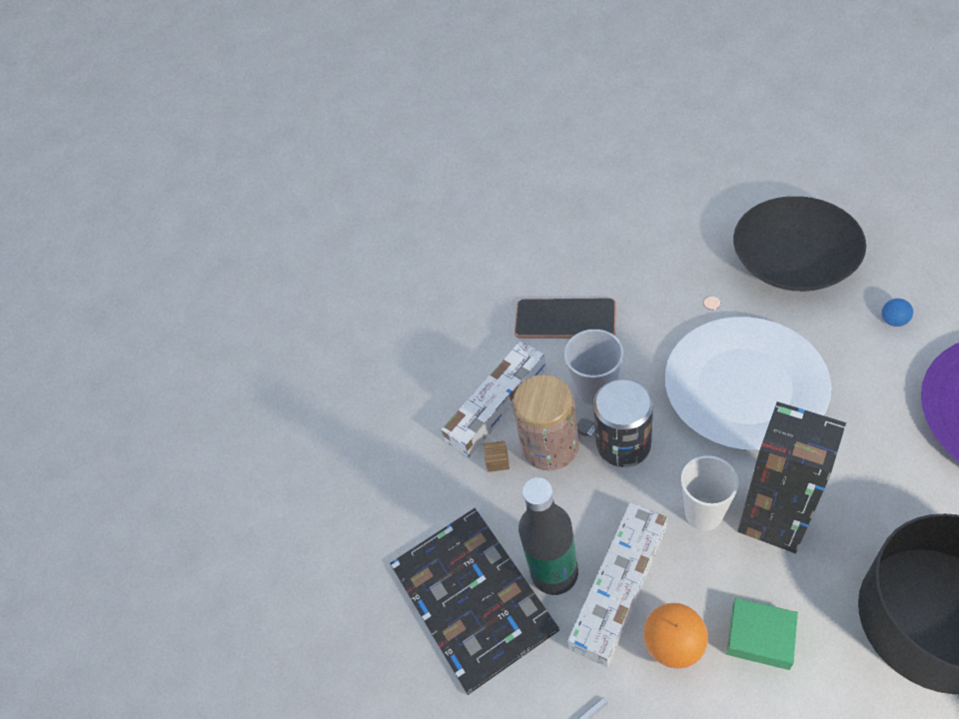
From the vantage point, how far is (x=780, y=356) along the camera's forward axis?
1.139 meters

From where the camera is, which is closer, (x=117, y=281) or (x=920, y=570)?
(x=920, y=570)

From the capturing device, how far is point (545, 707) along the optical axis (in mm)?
928

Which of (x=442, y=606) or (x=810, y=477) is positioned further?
(x=442, y=606)

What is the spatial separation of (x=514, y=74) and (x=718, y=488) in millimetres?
968

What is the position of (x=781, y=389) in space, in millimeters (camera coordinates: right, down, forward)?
(414, 42, 1111)

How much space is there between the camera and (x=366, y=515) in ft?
3.614

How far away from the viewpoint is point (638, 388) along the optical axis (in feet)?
3.356

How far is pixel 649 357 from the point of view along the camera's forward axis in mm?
1179

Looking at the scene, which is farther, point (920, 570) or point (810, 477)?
point (920, 570)

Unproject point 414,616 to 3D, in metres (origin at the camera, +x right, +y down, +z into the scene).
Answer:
(-0.082, 0.321, 1.012)

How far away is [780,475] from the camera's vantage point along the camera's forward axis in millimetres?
859

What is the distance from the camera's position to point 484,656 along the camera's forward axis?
3.152 feet

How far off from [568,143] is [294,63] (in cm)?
67.1

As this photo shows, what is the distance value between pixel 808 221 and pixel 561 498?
0.593 metres

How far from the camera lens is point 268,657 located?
1.010 meters

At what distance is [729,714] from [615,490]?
0.967 ft
